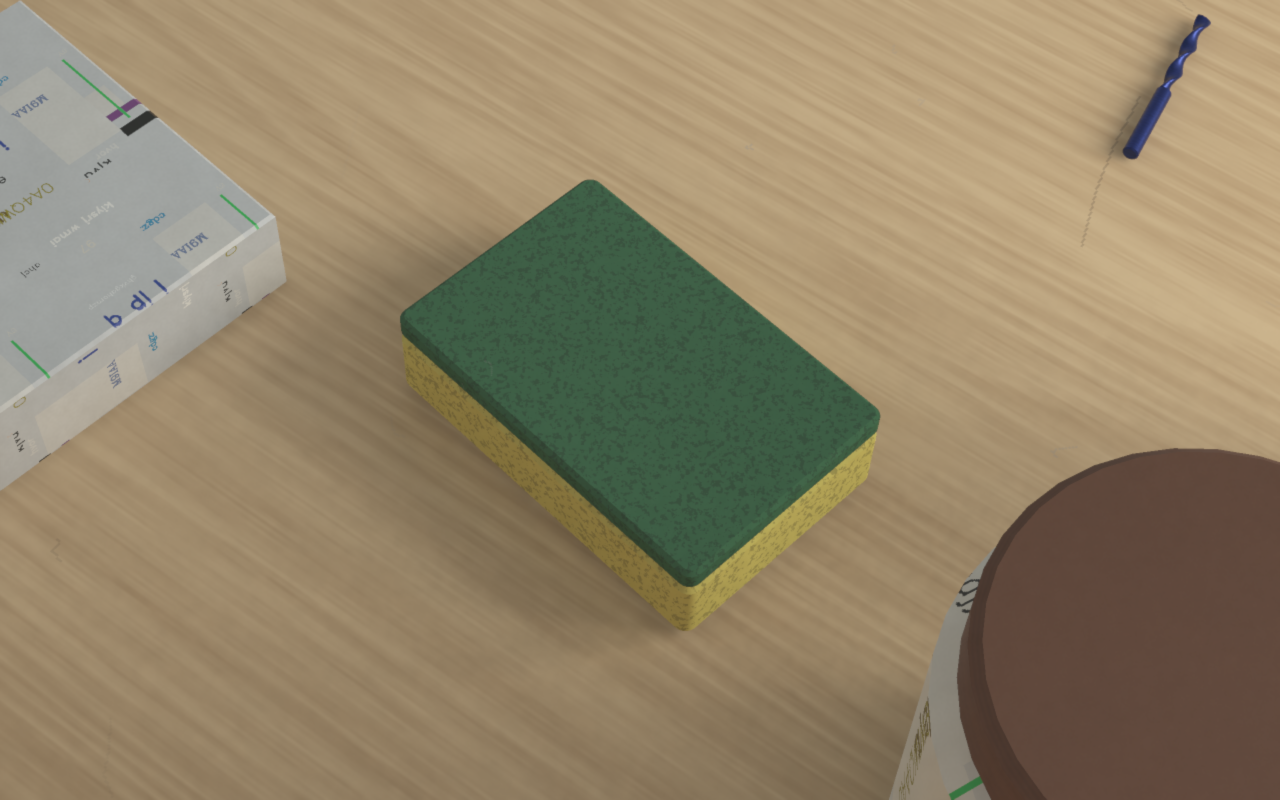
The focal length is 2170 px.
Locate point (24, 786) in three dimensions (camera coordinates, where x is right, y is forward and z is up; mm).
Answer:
(-122, 429, -76)

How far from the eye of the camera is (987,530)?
469 mm

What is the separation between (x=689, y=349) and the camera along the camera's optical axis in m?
0.462

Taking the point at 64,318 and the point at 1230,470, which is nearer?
the point at 1230,470

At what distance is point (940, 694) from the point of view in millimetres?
348

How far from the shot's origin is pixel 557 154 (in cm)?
52.5

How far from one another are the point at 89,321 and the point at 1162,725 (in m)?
0.247

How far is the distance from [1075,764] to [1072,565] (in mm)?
34

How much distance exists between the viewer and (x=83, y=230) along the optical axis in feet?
1.561

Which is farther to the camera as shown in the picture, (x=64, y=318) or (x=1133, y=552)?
(x=64, y=318)

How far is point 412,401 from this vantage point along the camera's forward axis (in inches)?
19.02

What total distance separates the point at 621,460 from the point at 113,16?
19.6 cm

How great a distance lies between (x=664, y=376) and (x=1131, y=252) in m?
0.128

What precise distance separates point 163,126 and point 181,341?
5.1 centimetres

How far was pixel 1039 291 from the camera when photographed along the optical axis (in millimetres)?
506

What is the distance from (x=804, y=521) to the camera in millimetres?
460

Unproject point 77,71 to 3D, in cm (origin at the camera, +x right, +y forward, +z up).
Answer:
(-13.0, 50.2, 7.6)

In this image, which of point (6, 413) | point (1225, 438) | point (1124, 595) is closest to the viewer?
point (1124, 595)

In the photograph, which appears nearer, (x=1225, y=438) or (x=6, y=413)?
(x=6, y=413)

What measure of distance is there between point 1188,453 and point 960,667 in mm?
53

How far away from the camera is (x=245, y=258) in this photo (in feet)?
1.580

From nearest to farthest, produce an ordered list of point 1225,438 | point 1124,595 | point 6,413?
point 1124,595 → point 6,413 → point 1225,438

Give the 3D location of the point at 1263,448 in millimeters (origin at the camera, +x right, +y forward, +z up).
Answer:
(139, 483, -11)
